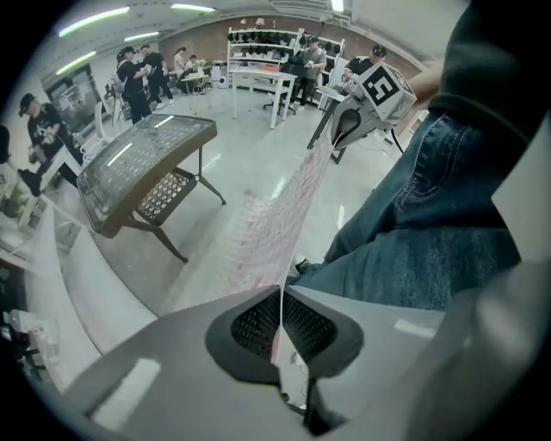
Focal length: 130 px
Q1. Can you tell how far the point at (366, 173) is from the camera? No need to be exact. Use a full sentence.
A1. The point at (366, 173) appears at a camera distance of 74 inches.

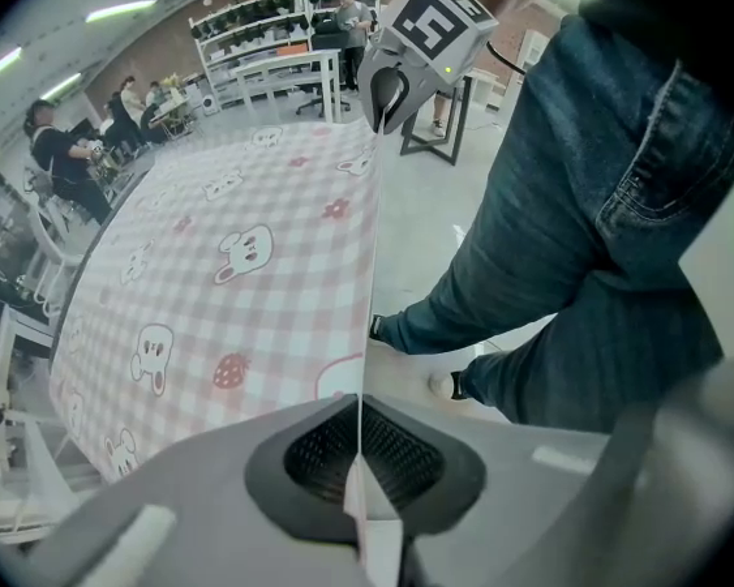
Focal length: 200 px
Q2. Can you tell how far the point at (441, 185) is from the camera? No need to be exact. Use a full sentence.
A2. The point at (441, 185) appears at a camera distance of 57 inches.

